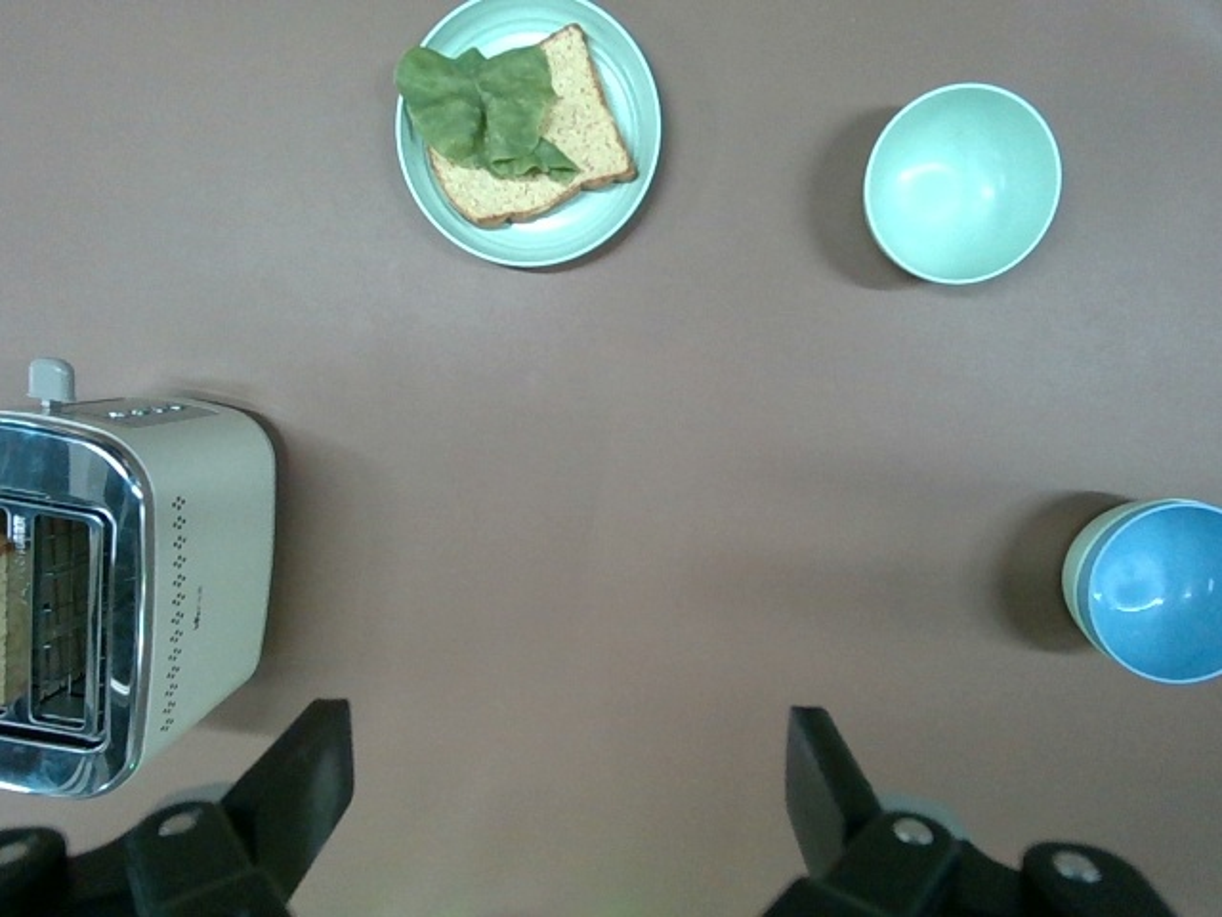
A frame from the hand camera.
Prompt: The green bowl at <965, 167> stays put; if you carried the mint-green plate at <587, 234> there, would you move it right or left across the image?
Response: right

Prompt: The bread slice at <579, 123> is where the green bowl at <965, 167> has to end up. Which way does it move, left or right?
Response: left

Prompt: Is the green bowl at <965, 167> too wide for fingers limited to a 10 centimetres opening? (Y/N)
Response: Y

